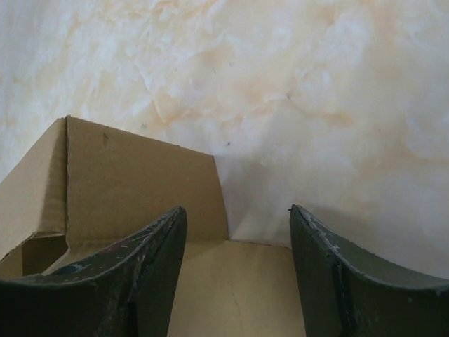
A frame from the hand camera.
**Question:** What is the Euclidean distance from the gripper fingertips to the box @ (99, 178)?
a: 28 centimeters b: 6 centimeters c: 60 centimeters d: 13 centimeters
**Answer:** b

